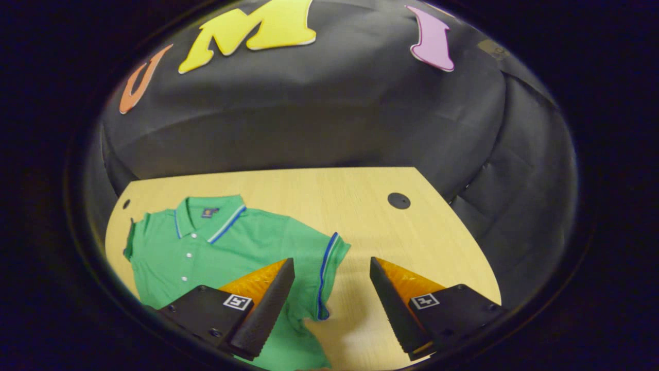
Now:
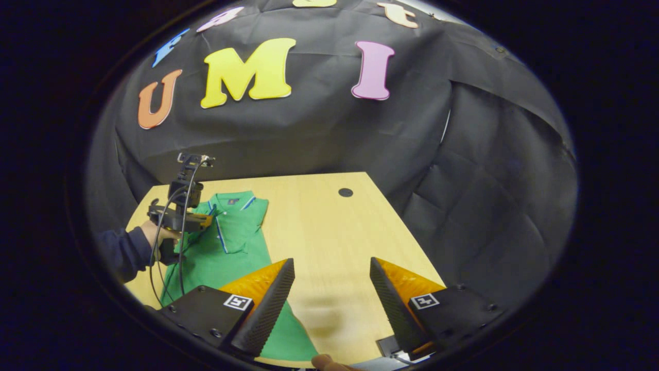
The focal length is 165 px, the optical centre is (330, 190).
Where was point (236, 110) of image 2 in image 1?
[223, 67]
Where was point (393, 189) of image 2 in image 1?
[443, 192]
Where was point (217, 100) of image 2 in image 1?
[199, 60]
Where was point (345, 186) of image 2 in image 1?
[395, 190]
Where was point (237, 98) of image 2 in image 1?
[227, 51]
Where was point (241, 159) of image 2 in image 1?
[229, 143]
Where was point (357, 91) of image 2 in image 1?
[417, 52]
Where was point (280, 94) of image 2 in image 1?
[297, 41]
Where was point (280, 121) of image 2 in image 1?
[294, 79]
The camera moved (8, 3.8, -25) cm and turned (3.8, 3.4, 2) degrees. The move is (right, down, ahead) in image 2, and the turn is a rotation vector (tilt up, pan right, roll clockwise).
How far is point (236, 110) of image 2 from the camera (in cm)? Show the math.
In image 1: (223, 67)
Lens distortion: too large to triangulate
Depth by eye ~ 45.0 cm
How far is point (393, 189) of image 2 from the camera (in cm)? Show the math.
In image 1: (443, 192)
Lens distortion: too large to triangulate
Depth by eye ~ 84.7 cm
